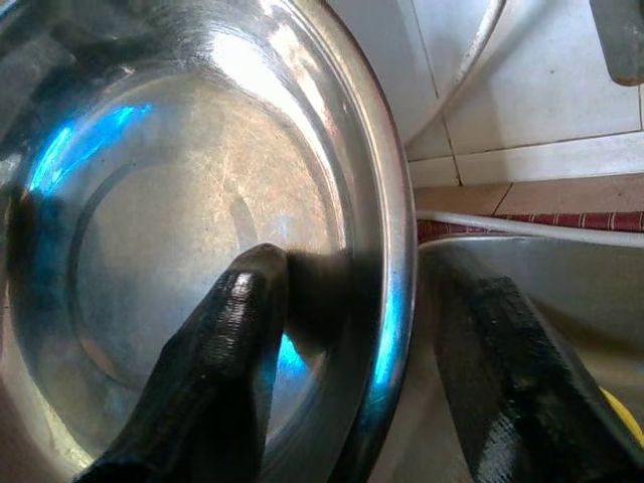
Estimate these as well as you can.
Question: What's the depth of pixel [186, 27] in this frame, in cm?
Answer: 12.1 cm

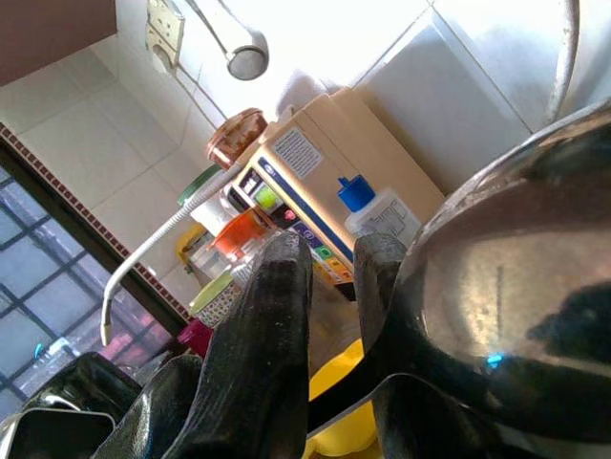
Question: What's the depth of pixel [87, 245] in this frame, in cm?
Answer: 105.4 cm

